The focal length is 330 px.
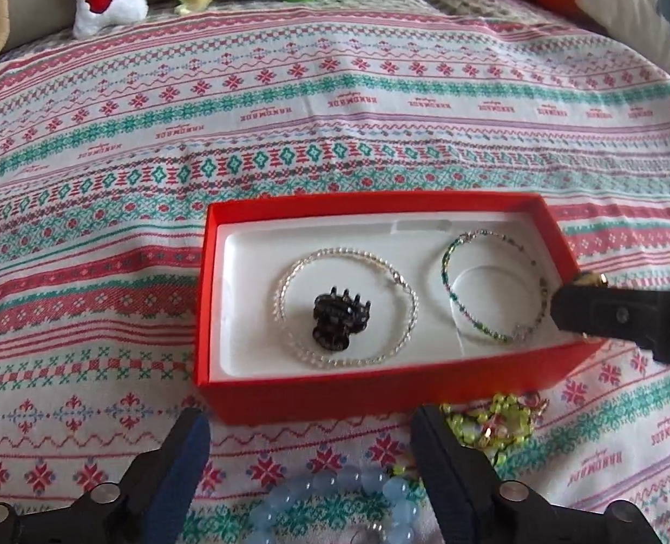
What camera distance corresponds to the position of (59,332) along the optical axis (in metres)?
0.18

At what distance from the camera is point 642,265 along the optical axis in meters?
0.24

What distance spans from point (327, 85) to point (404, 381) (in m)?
0.27

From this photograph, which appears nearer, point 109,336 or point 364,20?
point 109,336

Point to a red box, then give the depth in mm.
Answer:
(367,389), 148 mm

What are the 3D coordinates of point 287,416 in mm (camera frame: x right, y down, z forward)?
(-21, 64, 168)

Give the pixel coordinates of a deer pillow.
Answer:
[664,5]

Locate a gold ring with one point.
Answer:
(591, 278)

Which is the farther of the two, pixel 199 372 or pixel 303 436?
pixel 303 436

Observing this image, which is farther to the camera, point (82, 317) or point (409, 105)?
point (409, 105)

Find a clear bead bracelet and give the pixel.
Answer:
[389,276]

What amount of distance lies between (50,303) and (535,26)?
577 mm

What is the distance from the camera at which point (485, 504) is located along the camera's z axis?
0.07m

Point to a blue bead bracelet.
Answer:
(329, 529)

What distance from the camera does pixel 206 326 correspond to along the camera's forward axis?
15.5 centimetres

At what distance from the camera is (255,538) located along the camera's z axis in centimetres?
14.3

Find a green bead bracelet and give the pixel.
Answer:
(449,296)

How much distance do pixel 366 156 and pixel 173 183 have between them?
13.3 cm

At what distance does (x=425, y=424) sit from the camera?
3.94 inches

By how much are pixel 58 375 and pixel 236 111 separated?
0.24 meters

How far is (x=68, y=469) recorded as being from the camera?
138mm

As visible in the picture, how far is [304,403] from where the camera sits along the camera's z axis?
0.507ft

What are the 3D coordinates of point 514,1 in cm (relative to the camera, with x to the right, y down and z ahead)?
(35.5, -53.3, 58.2)
